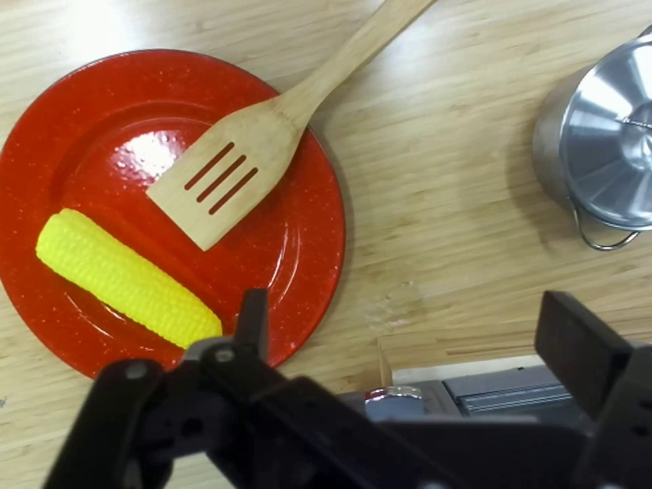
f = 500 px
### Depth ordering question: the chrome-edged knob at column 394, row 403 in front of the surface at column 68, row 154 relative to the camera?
Yes

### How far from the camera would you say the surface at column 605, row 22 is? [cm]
36.1

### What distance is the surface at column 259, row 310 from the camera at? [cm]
14.2

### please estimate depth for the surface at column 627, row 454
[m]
0.079

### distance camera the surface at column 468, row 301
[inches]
15.7

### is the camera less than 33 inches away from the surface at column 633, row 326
Yes

